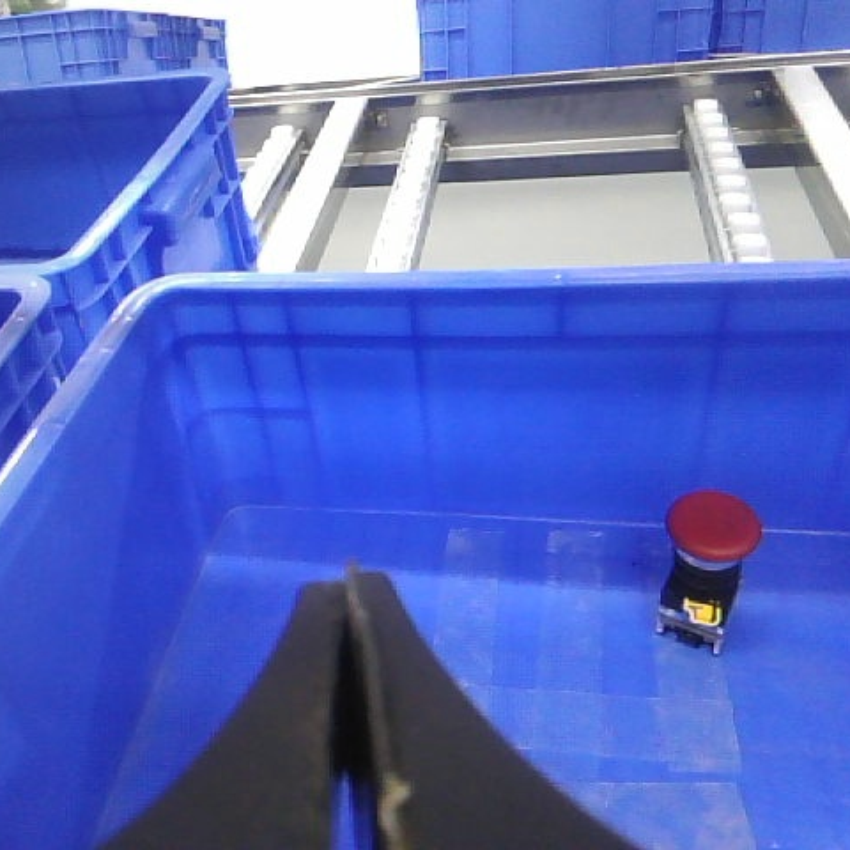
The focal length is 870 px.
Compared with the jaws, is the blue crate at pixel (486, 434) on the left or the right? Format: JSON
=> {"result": "right"}
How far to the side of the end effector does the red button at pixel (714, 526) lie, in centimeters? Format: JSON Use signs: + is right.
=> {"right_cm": 17}
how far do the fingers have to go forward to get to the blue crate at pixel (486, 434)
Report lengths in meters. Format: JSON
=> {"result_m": 0.33}
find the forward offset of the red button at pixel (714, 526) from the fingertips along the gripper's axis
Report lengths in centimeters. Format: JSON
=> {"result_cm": 25}
